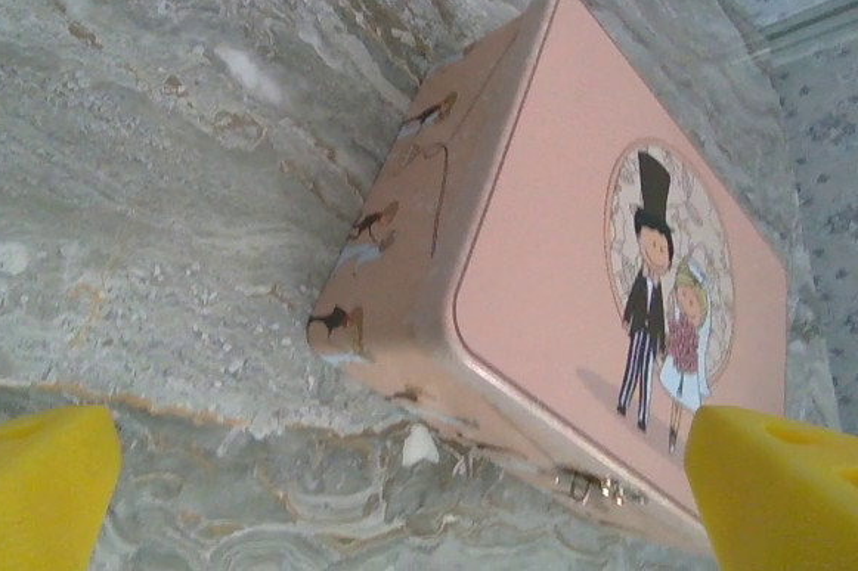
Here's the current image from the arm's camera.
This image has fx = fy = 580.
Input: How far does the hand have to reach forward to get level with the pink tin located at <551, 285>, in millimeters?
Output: About 107 millimeters, forward only.
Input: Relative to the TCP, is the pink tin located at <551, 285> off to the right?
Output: yes
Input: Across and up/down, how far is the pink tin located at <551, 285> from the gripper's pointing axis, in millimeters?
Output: Go 54 millimeters right and 37 millimeters down.
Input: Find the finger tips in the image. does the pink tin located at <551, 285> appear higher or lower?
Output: The pink tin located at <551, 285> is higher in the image.
